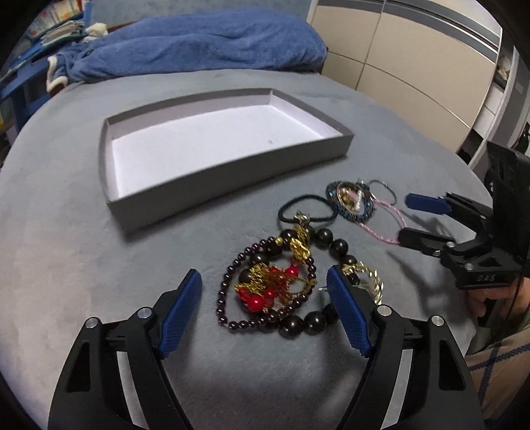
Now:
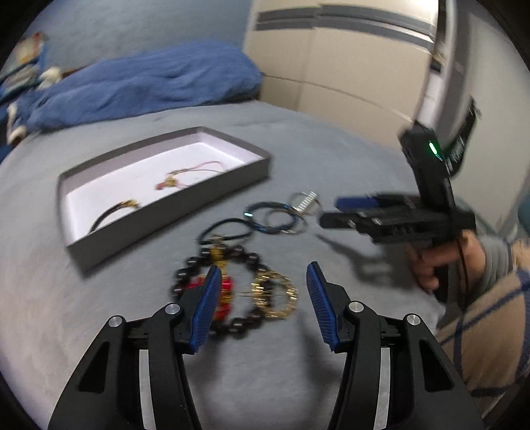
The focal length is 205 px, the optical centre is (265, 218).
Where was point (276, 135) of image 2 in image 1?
[345, 113]
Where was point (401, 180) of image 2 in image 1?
[459, 189]
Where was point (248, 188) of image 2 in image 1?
[326, 164]
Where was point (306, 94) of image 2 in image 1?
[368, 77]
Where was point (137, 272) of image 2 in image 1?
[199, 243]
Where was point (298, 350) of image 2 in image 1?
hidden
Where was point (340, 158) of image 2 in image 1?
[408, 151]
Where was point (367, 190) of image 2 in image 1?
[432, 192]
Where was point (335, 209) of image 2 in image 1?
[406, 207]
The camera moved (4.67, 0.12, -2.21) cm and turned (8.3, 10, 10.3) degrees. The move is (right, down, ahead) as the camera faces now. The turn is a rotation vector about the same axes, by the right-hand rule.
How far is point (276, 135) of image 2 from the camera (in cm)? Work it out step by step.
Match in image 1: (345, 113)
Lens distortion: too large to triangulate
Depth: about 52.9 cm
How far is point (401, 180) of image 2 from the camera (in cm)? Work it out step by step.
Match in image 1: (459, 189)
Lens distortion: too large to triangulate
Depth: about 44.8 cm
